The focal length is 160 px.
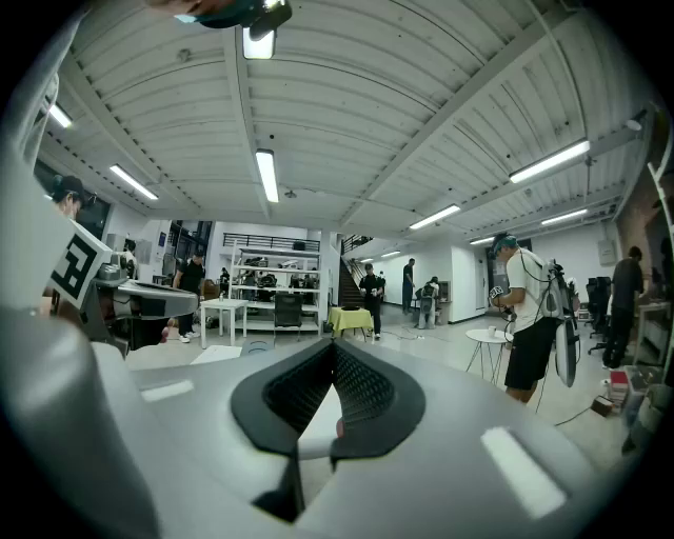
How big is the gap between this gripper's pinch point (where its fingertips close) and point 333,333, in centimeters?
379.1

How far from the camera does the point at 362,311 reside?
3054 mm

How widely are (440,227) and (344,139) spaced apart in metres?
3.998

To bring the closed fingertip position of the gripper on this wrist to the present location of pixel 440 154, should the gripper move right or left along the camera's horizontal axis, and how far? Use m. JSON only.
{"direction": "right", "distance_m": 1.454}

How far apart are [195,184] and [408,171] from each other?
12.971ft

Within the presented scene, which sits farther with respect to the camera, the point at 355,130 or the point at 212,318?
the point at 212,318

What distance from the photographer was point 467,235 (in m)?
4.513

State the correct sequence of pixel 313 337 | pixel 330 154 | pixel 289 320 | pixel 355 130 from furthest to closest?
pixel 313 337 > pixel 289 320 > pixel 330 154 > pixel 355 130

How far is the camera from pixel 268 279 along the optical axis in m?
3.414

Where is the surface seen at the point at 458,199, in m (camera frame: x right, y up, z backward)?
(2.555, 1.322, -2.690)

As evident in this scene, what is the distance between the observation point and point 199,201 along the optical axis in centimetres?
302.5

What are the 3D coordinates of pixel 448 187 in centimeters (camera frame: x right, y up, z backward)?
(205.6, 137.6, -239.3)

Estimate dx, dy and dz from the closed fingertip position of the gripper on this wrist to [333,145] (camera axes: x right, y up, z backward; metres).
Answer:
(-0.023, 1.599, -1.710)

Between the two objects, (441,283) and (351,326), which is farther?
(441,283)

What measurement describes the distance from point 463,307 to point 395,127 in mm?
5383

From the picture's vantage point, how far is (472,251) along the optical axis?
464.8 cm

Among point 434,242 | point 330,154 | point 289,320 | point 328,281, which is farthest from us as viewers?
point 434,242

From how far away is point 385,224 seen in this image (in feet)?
14.490

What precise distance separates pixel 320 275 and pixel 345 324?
1.473 meters

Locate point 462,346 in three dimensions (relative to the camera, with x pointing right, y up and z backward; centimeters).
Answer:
(254.8, -168.2, -246.3)

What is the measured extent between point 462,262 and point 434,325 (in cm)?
230.1

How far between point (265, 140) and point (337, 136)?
931 mm

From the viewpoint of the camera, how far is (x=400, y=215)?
375.0cm

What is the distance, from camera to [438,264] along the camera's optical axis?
15.319 feet

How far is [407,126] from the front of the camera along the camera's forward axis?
140.6cm

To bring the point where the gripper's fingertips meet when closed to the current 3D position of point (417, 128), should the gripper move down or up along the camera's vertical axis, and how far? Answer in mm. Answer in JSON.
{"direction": "up", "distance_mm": 1618}

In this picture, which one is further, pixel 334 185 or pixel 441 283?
pixel 441 283
